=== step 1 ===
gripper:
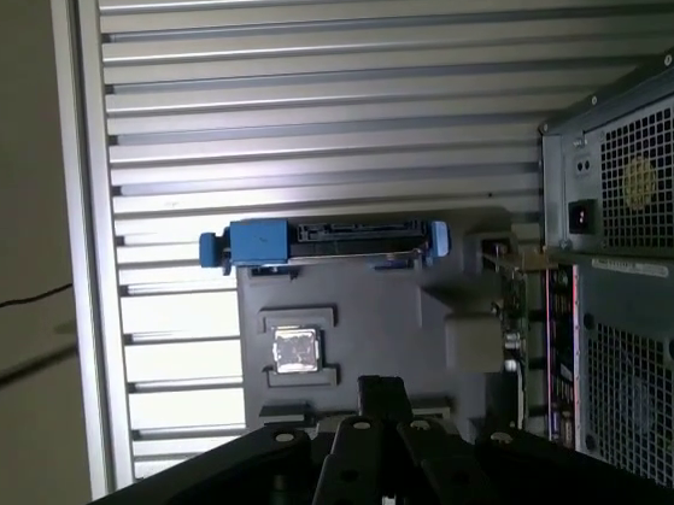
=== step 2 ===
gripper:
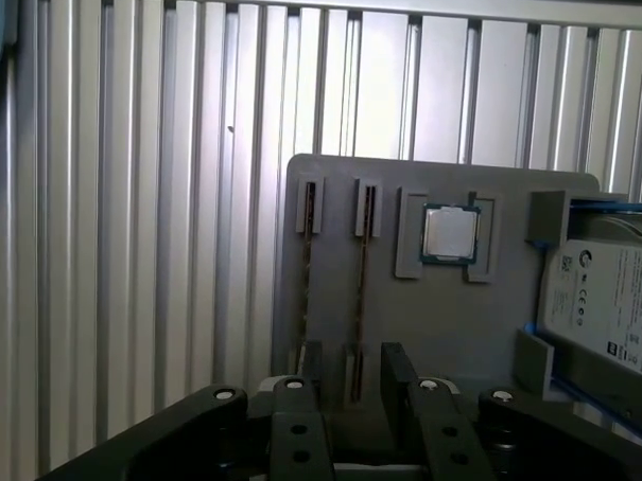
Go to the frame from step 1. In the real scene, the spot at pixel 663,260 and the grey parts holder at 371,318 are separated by 20.0 cm, point to point.
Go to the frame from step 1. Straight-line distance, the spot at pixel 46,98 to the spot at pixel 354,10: 106.2 cm.
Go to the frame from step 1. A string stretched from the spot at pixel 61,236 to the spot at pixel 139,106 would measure 92.4 cm.
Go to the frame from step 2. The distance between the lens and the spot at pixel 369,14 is 26.9 cm.
